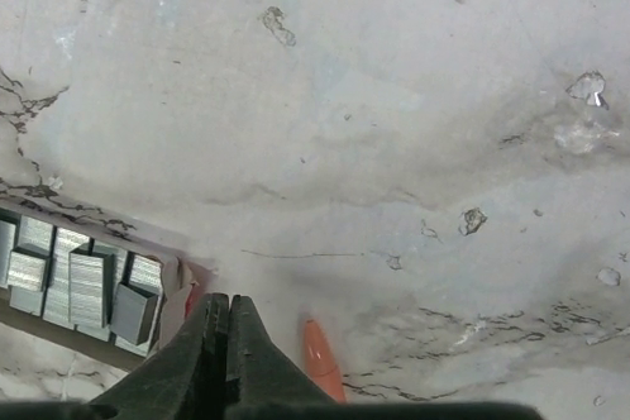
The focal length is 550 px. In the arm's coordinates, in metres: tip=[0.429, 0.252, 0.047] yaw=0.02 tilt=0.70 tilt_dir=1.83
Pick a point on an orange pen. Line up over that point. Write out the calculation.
Orange pen: at (315, 343)
Going straight down, the gripper lands at: (251, 277)
Gap right in the image ~ 0.021 m
Gap up in the image ~ -0.019 m
Image right, in the arm's axes = (cos(yaw), sin(yaw)) = (cos(0.02), sin(0.02)) = (1.000, 0.020)
Image up, in the arm's axes = (-sin(yaw), cos(yaw)) = (-0.020, 1.000)
Move = gap right * image right + gap up * image up = 0.021 * (1.000, 0.020) + (-0.019) * (-0.020, 1.000) = (0.021, -0.019) m
New position = tip + move = (0.429, 0.252) + (0.021, -0.019) = (0.450, 0.233) m
Distance to move = sqrt(0.021**2 + (-0.019)**2) = 0.028 m
Lined up before moving (within 0.02 m)? 0.028 >= 0.02, so no
